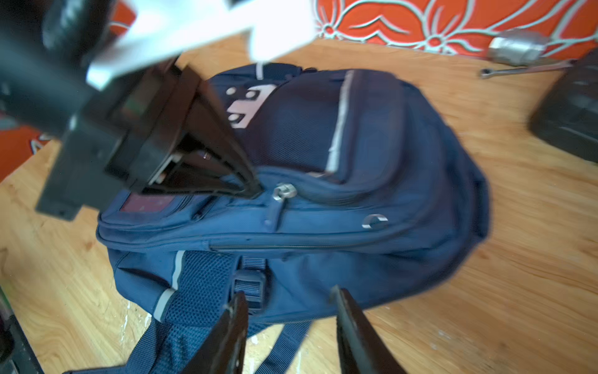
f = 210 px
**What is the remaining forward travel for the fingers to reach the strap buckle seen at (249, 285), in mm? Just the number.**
69

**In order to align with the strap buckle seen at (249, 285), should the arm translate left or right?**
left

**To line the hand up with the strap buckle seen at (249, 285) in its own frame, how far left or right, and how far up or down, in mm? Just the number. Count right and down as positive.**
(-37, 79)

